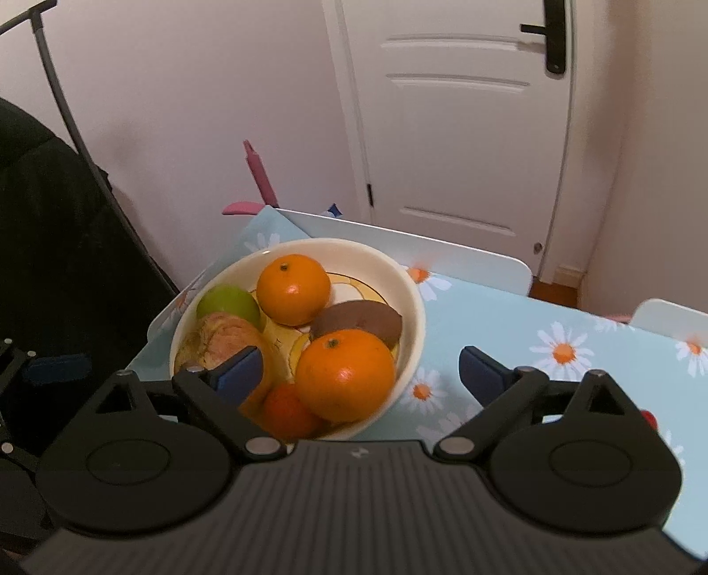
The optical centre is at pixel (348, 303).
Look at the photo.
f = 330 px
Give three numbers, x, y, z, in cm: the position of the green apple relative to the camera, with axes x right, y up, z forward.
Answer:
(-9.7, -2.2, 24.7)
